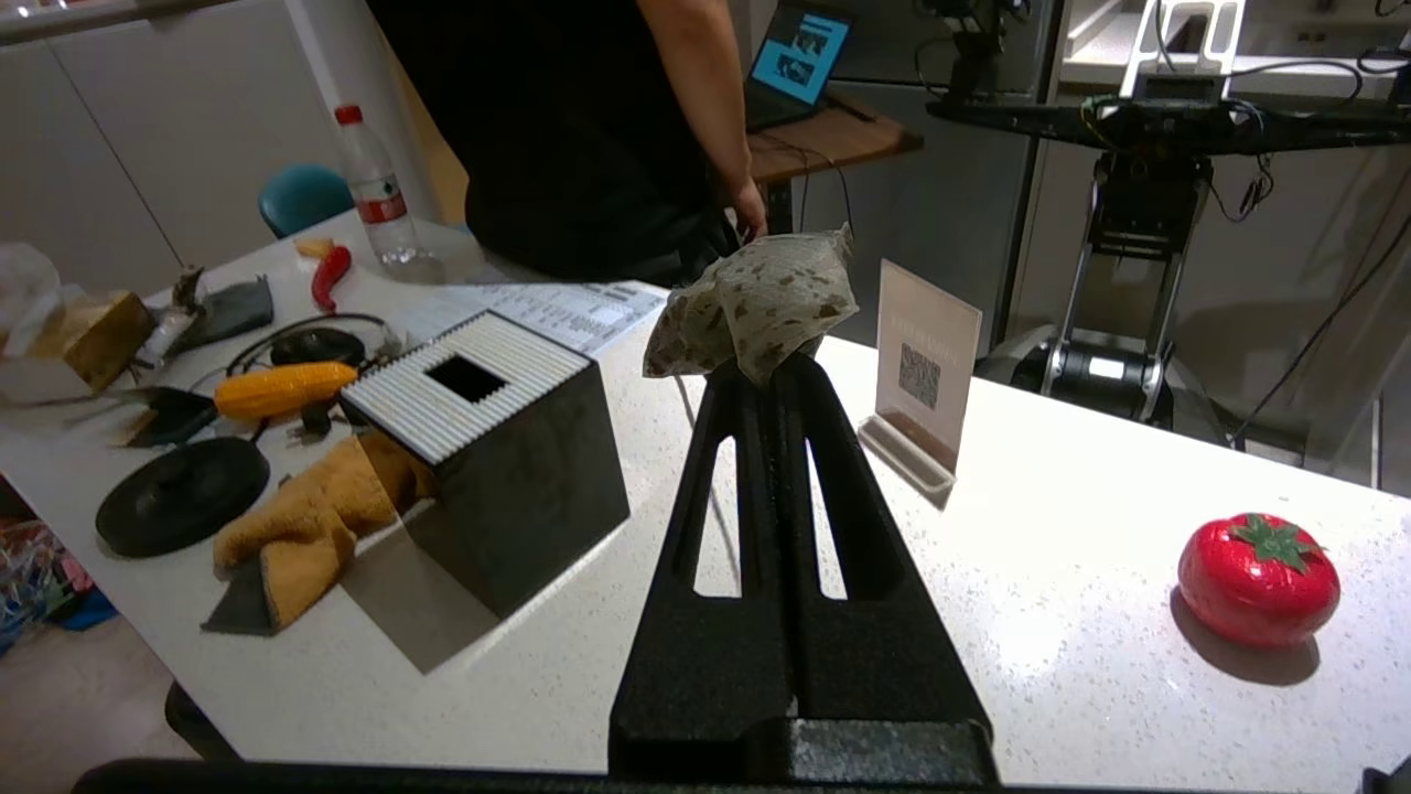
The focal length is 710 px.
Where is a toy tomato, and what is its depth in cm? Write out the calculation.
Position in the image: (1261, 588)
Edge pixels: (1230, 638), (1287, 523)
Size in the image = √((1287 − 1230)² + (638 − 523)²) = 128 px
Actual size ≈ 7.8 cm
Distance from the camera = focal length × actual size / size in the image = 710 × 7.8 / 128 = 43.3 cm
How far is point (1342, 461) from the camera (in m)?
1.191
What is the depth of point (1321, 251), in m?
1.280
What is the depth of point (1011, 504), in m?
0.540
